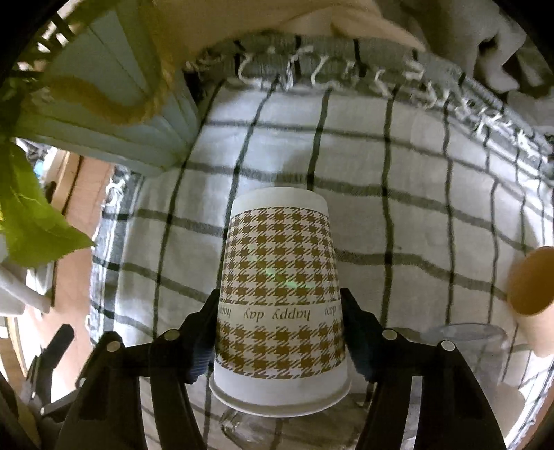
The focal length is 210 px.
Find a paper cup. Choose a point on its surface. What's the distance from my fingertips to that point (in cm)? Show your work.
Where the fingertips would meet: at (281, 296), depth ≈ 12.9 cm
Paper cup: at (278, 294), depth ≈ 7.7 cm
Ahead = object depth − fingertip depth = 7.7 − 12.9 = -5.2 cm
Right of the fingertips ≈ -0.1 cm
Down from the fingertips ≈ -1.6 cm
Distance = √(ahead² + right² + down²) = √((-5.2)² + (-0.1)² + (-1.6)²) = 5.4 cm
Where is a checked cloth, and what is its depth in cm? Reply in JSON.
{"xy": [398, 193], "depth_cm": 14.3}
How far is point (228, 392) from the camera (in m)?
0.069
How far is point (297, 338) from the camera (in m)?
0.071
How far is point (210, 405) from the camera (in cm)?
13.2
